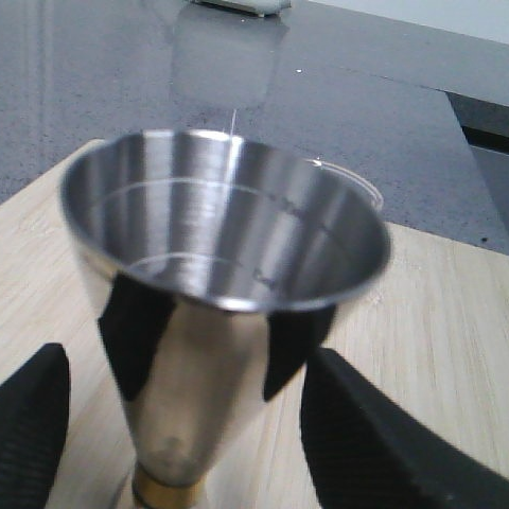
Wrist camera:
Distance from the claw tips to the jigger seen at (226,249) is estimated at 3 cm.
